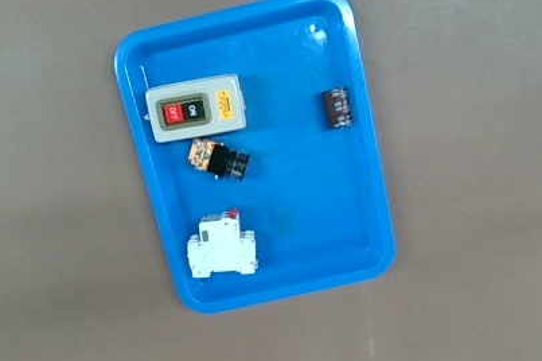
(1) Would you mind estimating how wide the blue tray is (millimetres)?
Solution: ~263 mm.
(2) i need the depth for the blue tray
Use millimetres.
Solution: ~629 mm.
